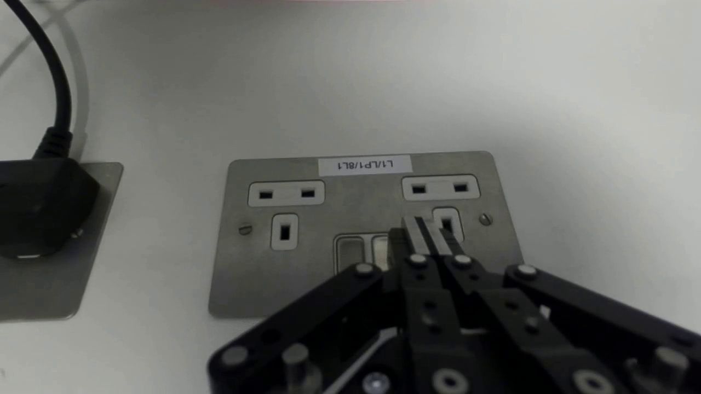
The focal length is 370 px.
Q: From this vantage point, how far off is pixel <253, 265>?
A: About 7.0in.
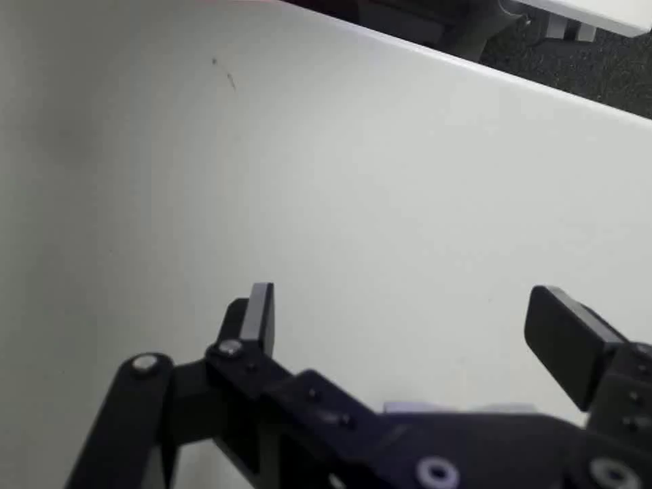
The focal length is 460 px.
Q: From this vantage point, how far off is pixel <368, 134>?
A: About 10.1in.
